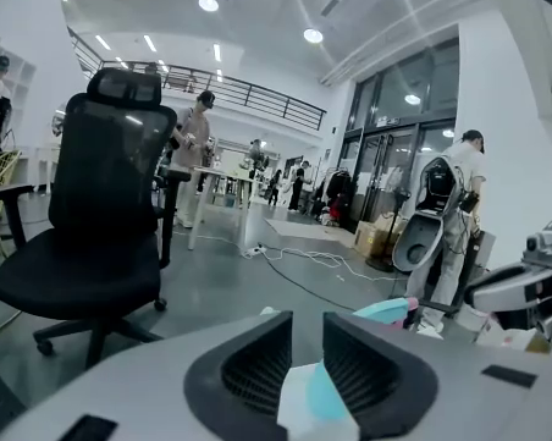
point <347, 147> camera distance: 4.81m
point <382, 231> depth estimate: 2.36m
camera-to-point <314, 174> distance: 5.56m
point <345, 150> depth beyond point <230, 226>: 2.18m
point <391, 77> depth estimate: 3.38m
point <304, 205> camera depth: 5.45m
